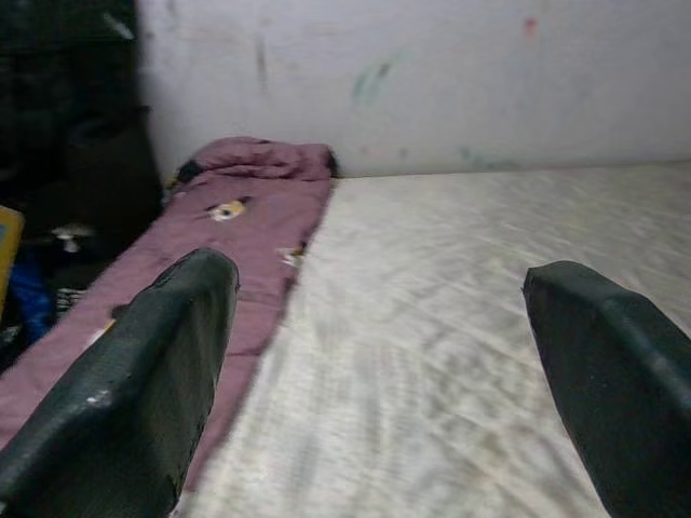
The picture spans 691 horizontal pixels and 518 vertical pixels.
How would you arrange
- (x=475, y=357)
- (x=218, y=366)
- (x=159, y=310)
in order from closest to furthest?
(x=159, y=310), (x=218, y=366), (x=475, y=357)

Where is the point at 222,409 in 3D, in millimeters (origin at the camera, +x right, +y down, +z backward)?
(-163, 208, -593)

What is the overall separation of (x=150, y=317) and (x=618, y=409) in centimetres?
7.5

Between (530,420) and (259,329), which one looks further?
(259,329)

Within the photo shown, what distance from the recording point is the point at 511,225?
3.282 ft

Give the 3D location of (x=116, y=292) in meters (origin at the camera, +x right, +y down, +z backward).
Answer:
(-0.454, 0.076, -0.876)

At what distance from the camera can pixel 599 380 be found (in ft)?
0.246

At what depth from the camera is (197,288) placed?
7.9 cm

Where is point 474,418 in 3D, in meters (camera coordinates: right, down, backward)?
(0.166, 0.208, -0.561)

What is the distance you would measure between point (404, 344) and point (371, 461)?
8.09 inches

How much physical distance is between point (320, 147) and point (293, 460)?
90.7cm

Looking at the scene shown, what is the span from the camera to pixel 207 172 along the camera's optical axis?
52.06 inches

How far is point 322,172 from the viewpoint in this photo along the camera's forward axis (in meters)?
1.240

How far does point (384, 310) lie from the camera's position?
2.528 feet

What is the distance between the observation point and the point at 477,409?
572 mm

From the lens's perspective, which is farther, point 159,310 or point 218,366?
point 218,366

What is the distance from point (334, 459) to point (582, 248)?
2.162ft

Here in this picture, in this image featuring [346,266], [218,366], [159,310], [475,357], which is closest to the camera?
[159,310]

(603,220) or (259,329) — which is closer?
(259,329)

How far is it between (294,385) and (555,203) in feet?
2.629

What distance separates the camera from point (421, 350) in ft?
2.220

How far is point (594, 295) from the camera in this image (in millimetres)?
78

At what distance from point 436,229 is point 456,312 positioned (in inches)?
12.13
